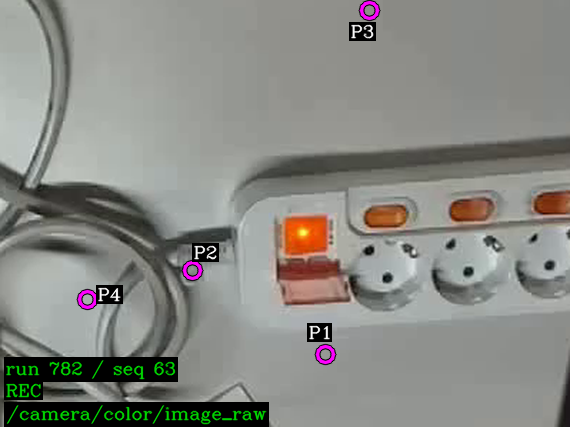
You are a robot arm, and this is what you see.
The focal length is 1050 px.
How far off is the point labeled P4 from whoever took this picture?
57.1 centimetres
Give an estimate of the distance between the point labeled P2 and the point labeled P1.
9.8 centimetres
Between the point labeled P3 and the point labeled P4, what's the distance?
21.2 centimetres
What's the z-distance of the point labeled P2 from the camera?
55.8 centimetres
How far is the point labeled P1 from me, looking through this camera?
60.4 centimetres
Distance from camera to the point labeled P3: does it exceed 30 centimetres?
yep
